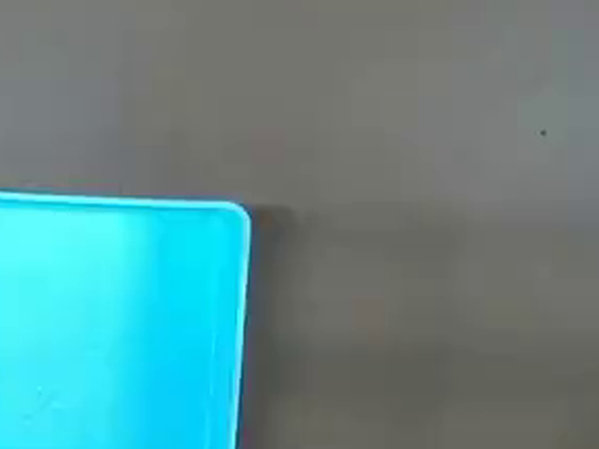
Quick sanity check: point [593, 238] more than 40 centimetres out from the camera?
=> yes
what is distance of point [152, 329] to the camera
=> 57 centimetres, roughly.
Are the camera and point [552, 333] separated by more than 89 centimetres?
=> no
Is point [1, 362] less than 100 centimetres away from where the picture was taken?
=> yes
distance from point [152, 329] to point [552, 333]?
=> About 29 centimetres.
